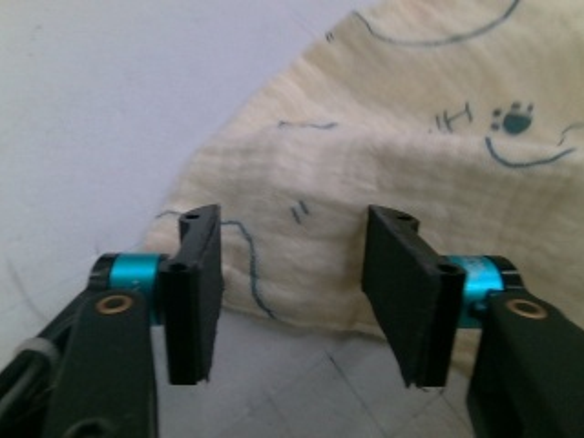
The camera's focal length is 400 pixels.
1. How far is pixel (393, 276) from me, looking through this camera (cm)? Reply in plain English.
In camera coordinates, pixel (393, 276) has a depth of 8.6 cm.
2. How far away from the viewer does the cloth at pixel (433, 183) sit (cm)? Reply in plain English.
The distance between the camera and the cloth at pixel (433, 183) comes out to 11.5 cm.
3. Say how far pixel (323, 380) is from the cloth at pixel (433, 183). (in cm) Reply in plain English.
The segment joining pixel (323, 380) and the cloth at pixel (433, 183) has a length of 6.2 cm.
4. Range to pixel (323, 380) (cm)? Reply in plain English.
Seen from the camera, pixel (323, 380) lies at a depth of 10.6 cm.
